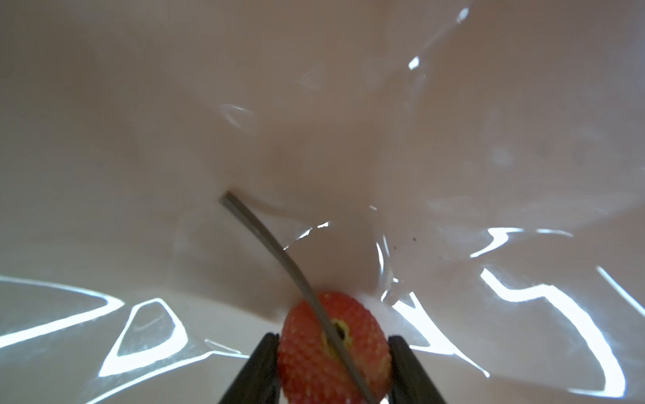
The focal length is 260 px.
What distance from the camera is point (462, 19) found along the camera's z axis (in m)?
0.06

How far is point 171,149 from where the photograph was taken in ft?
0.22

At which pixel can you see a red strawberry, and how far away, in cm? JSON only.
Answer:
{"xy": [326, 365], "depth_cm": 7.3}

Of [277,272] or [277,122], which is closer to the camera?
[277,122]

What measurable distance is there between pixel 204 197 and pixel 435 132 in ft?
0.22

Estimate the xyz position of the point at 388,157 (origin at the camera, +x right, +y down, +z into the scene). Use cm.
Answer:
(1.9, -1.2, 7.5)

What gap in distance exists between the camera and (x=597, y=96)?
69 millimetres

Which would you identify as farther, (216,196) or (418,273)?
(418,273)

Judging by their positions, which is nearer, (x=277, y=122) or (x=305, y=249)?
(x=277, y=122)

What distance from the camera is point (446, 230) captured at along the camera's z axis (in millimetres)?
89

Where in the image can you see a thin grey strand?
[270,245]

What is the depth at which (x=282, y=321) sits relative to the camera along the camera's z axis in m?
0.10

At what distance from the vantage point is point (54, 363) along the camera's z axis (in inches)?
3.73

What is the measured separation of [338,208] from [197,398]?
4.06 inches

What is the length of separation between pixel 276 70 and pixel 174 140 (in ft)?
0.10

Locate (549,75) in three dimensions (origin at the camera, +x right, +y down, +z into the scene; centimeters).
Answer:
(6.1, -3.2, 6.6)

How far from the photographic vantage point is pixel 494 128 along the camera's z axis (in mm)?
71

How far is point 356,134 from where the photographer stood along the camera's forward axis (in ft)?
0.23

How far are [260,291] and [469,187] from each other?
0.261 ft
